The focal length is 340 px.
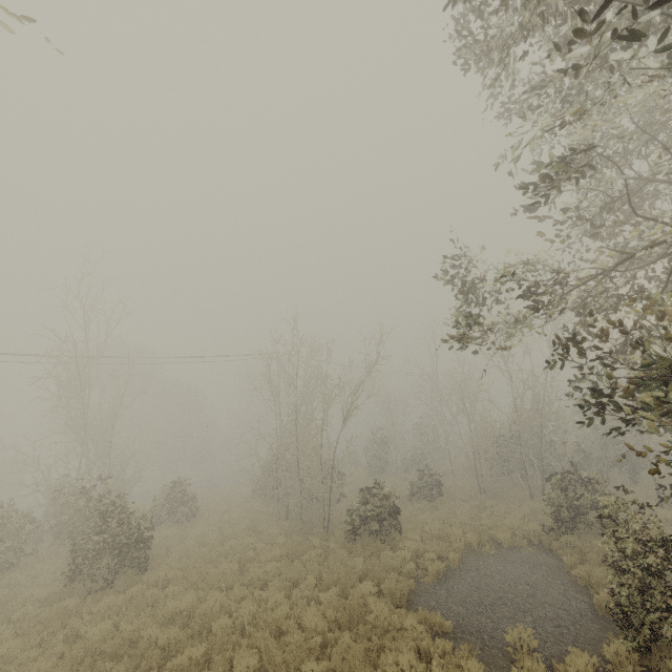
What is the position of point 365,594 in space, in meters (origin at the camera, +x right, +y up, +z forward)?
(0.92, -7.97, 10.34)

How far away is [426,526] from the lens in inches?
585

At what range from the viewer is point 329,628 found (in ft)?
29.5

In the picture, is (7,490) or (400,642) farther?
(7,490)

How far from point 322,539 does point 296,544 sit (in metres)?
1.83

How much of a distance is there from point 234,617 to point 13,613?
24.0 ft

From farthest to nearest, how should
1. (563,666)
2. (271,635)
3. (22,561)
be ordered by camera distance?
(22,561) → (271,635) → (563,666)

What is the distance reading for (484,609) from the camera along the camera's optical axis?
9.41m

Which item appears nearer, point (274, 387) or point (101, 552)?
point (101, 552)

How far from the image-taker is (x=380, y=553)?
13312mm

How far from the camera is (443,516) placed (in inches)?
644

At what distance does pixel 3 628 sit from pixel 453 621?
13.0m

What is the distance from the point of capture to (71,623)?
31.6ft

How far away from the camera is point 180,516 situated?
20672 millimetres

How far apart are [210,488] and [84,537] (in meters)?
21.7

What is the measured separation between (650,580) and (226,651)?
941 centimetres

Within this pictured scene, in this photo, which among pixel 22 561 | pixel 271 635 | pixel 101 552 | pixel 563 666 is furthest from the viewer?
pixel 22 561

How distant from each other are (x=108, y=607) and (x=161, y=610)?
7.92 ft

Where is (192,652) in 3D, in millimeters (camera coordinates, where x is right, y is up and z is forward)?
(-3296, -7280, 7727)

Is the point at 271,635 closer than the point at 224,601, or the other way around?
the point at 271,635

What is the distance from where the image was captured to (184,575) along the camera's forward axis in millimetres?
12516

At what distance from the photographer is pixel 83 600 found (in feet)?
38.4
